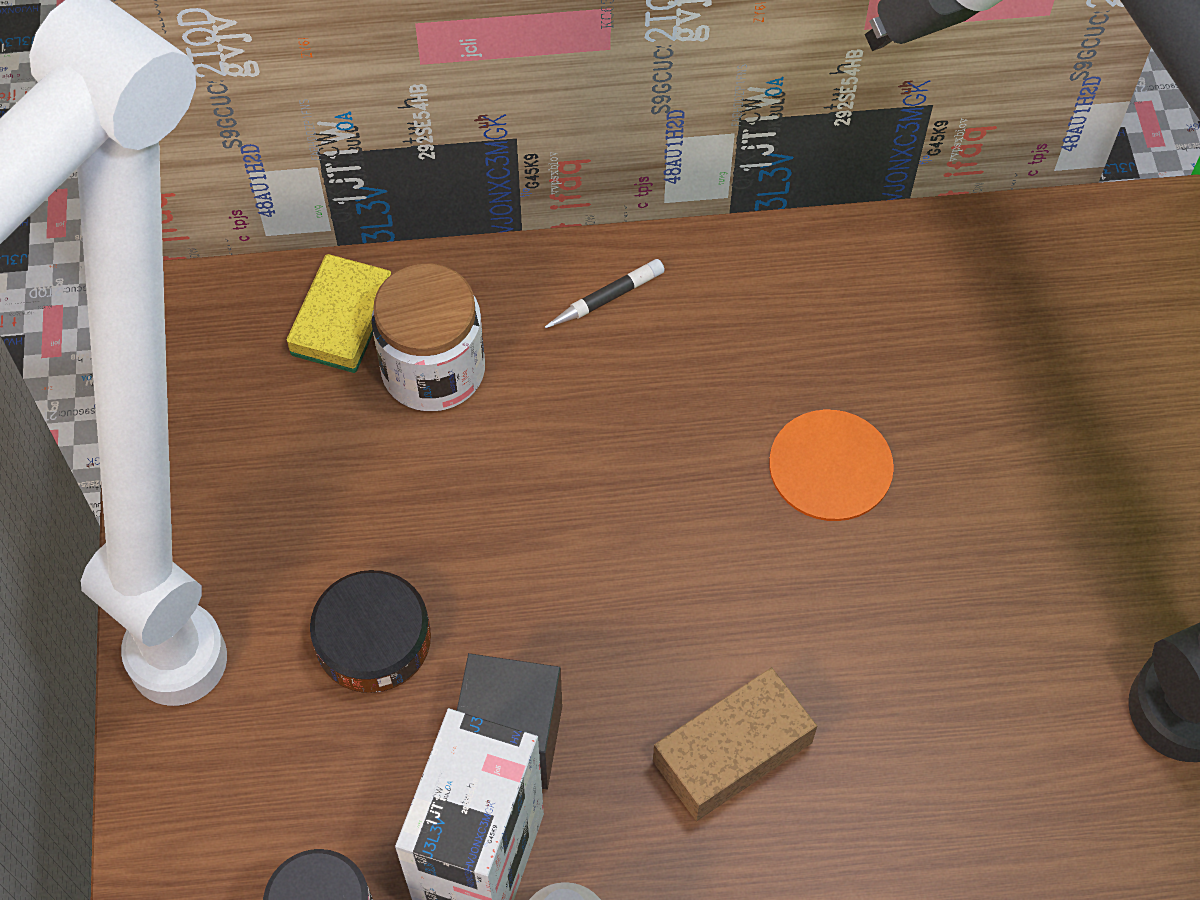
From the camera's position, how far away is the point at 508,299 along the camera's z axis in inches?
60.37

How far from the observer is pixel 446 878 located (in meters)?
1.183

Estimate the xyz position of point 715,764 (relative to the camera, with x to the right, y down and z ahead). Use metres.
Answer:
(0.080, 0.217, 1.309)

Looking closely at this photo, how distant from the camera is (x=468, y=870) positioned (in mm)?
1148

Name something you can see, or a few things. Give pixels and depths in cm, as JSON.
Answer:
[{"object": "box", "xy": [734, 743], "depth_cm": 131.6}, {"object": "sponge", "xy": [337, 314], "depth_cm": 149.8}]

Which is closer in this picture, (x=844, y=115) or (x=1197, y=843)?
(x=1197, y=843)

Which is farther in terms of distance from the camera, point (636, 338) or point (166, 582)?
point (636, 338)

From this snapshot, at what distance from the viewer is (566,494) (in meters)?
1.450

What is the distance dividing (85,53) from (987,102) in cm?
108.1

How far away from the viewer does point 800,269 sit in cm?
154.8

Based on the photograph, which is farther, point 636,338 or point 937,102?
point 937,102

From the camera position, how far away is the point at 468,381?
1.463 m

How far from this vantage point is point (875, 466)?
1.457m

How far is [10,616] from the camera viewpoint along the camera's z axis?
159.4 cm

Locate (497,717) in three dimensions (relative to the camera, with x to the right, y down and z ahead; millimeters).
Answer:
(-69, 181, 1280)

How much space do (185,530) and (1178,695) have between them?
729 millimetres

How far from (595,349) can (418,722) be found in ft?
1.110

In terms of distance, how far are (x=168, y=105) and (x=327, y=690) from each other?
1.846ft
